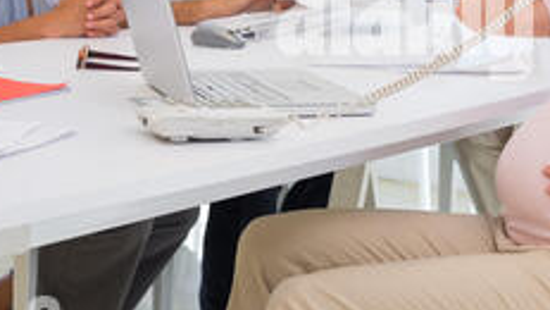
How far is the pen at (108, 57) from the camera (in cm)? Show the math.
Edges: (78, 56), (139, 61)
True size across the line of sight ≈ 9.6 cm
Apparent size = √((139 − 78)² + (61 − 56)²) = 61 px
Focal length ≈ 1280 px
Distance from the camera = focal length × true size ÷ apparent size = 1280 × 9.6 ÷ 61 = 201.4 cm
